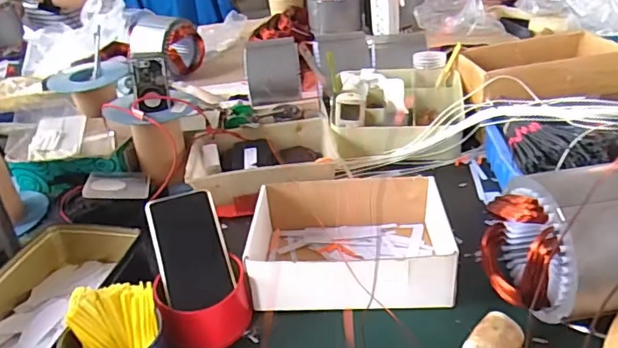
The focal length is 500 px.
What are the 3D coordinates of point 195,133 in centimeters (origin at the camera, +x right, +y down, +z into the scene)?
(-21.2, -7.5, 92.4)

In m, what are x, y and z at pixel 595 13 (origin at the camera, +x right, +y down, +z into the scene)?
(0.773, -0.432, 1.335)

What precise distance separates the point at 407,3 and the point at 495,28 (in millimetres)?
272

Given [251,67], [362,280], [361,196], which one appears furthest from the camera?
[251,67]

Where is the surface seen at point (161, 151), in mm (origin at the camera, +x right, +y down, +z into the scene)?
(-255, -38, 859)

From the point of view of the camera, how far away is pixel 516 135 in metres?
0.74

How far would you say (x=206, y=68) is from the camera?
1.47m

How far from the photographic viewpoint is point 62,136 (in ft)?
2.87

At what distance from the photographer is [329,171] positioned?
0.80 meters

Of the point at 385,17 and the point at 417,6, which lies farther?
the point at 417,6

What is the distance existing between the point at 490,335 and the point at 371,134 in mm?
457

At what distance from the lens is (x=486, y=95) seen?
0.85m

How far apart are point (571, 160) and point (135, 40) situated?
1.10 metres

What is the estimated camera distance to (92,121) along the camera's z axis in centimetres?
100.6

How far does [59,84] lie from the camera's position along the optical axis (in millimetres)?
1021

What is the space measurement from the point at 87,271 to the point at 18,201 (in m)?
0.24

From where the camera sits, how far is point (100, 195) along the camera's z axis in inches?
31.28

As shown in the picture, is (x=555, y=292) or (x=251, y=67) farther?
(x=251, y=67)

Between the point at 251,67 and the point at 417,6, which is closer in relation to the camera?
the point at 251,67

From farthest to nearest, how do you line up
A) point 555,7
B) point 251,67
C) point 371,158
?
point 555,7 > point 251,67 > point 371,158

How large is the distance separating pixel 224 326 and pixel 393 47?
73.5 cm

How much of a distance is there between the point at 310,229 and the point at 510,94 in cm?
41.8

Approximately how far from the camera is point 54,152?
87.0cm
